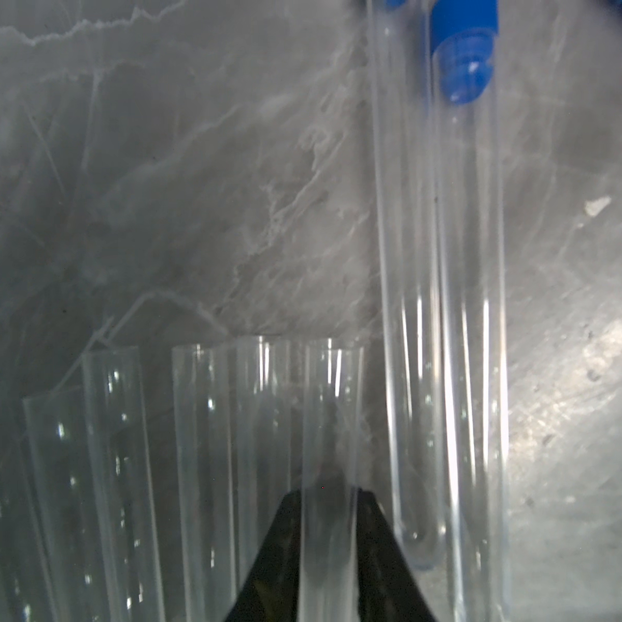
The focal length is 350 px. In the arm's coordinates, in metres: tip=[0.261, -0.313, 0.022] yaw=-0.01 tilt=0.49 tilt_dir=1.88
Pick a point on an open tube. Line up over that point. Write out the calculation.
Open tube: pixel (330, 409)
Going straight down, the gripper lands at: (344, 491)
Offset right in the picture ≈ -0.004 m
Offset up in the picture ≈ 0.023 m
Picture right, in the arm's axes = (cos(yaw), sin(yaw)) = (cos(-0.01), sin(-0.01)) = (1.000, -0.010)
Picture up, in the arm's axes = (-sin(yaw), cos(yaw)) = (0.010, 1.000)
Move = offset right * picture right + offset up * picture up = -0.004 * (1.000, -0.010) + 0.023 * (0.010, 1.000) = (-0.004, 0.023) m
Goal = tip + move = (0.261, -0.313) + (-0.004, 0.023) = (0.257, -0.290) m
Distance to move = sqrt((-0.004)^2 + 0.023^2) = 0.023 m
Lined up already (within 0.02 m)? 0.023 >= 0.02, so no
